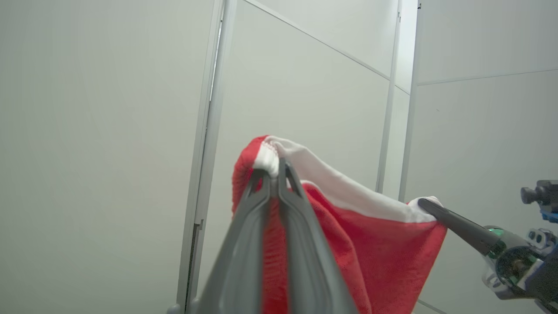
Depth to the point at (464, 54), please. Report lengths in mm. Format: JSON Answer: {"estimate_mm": 913}
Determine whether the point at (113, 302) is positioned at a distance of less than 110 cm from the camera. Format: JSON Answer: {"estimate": true}
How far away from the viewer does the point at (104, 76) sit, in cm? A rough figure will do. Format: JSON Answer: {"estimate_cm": 51}
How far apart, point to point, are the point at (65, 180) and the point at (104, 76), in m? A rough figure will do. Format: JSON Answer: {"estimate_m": 0.27}
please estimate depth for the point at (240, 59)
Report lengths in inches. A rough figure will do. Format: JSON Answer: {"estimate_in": 28}
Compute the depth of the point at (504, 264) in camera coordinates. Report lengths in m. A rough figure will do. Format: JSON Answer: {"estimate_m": 0.20}
